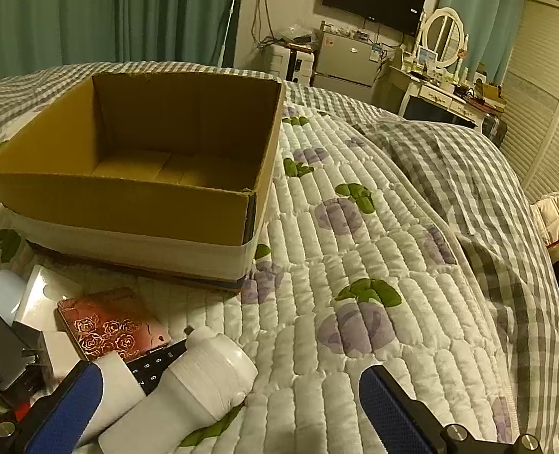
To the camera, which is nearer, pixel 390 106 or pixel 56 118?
pixel 56 118

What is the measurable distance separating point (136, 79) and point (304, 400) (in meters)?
0.339

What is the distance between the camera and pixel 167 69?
57.5 centimetres

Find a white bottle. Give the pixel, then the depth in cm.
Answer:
(183, 399), 13.3 cm

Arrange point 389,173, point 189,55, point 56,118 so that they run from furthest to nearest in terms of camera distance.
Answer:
1. point 189,55
2. point 389,173
3. point 56,118

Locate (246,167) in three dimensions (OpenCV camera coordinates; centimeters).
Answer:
(-3.7, -7.0, 35.6)

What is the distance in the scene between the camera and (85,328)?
0.575ft

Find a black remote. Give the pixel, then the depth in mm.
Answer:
(153, 365), 176 mm

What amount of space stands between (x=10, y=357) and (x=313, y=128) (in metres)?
0.464

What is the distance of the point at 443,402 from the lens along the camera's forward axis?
0.110 meters

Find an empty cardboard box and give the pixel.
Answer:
(143, 175)

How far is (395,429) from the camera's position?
7.4 centimetres

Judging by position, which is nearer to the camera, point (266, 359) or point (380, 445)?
point (380, 445)

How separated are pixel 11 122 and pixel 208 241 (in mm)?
440

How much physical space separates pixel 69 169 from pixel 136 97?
111 millimetres

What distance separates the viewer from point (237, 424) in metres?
0.132

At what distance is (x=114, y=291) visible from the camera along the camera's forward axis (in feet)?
0.718

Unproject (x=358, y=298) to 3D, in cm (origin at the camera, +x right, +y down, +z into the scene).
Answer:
(5.2, 4.5, 19.1)

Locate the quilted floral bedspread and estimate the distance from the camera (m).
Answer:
[358,289], 0.201 m

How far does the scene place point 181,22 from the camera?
186.7 cm

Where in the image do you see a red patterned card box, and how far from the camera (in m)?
[108, 325], 0.188 m

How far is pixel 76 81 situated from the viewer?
50.6 centimetres
